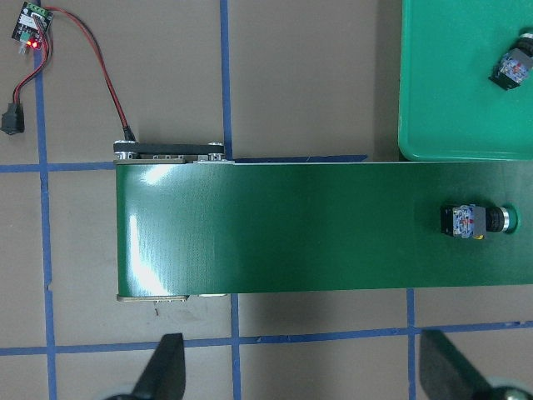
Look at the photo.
[INFO] fingertips to the belt button @ (x=474, y=221) (centimetres): 35.4
